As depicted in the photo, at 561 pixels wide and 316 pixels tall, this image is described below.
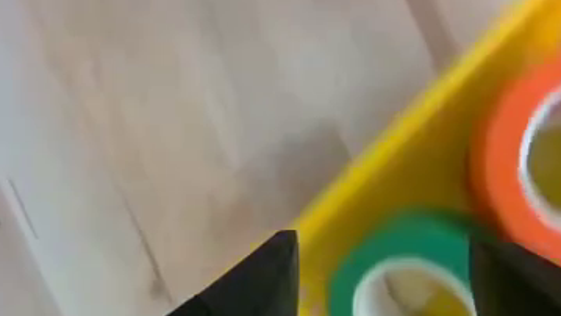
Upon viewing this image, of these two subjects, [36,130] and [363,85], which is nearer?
[363,85]

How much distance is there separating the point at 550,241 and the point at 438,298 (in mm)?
52

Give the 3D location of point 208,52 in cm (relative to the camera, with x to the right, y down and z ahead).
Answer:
(-2.6, -4.0, 19.9)

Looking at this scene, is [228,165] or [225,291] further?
[228,165]

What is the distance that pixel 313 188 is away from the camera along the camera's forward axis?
193 mm

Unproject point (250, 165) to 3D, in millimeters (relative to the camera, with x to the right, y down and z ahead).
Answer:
(-11, 3, 198)

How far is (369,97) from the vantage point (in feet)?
0.615

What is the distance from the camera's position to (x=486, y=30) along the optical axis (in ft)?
0.584

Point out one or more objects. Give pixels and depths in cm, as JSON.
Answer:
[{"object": "green tape roll", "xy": [414, 302], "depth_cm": 17.5}]

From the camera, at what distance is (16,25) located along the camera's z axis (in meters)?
0.214

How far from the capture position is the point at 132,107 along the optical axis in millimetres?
206

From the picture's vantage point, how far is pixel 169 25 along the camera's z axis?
20.2 cm

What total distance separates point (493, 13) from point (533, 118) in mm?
63

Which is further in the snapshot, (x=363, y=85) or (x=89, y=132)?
(x=89, y=132)

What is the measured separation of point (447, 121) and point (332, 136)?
4.3 cm

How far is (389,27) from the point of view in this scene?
0.606ft

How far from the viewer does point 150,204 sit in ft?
0.677
